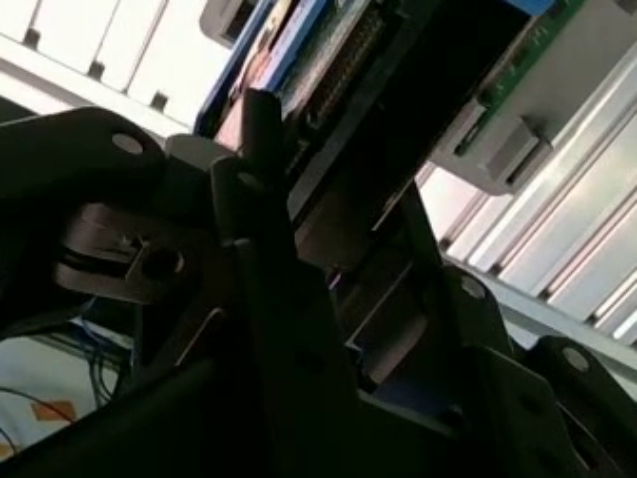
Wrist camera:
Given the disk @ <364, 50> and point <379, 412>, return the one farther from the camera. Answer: The disk @ <364, 50> sits farther back.
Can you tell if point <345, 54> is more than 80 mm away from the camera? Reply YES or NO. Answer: YES
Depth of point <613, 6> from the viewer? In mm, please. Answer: It's about 395 mm away.
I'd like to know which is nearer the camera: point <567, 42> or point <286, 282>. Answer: Should be point <286, 282>.
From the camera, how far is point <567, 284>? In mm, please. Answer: About 498 mm.
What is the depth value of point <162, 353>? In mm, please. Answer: Approximately 107 mm.
